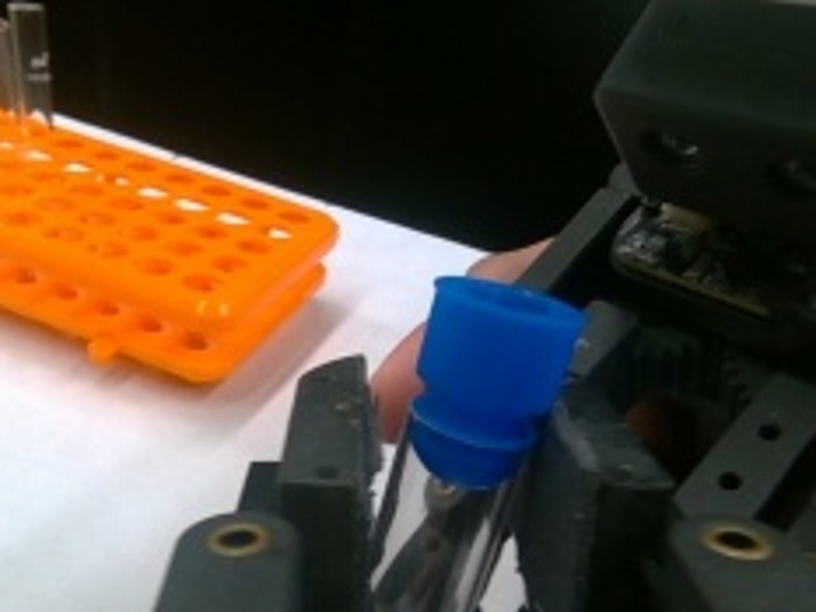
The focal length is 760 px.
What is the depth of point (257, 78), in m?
1.138
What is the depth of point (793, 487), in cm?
10.6
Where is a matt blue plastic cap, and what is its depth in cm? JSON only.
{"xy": [492, 375], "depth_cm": 8.6}
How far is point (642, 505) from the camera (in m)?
0.074
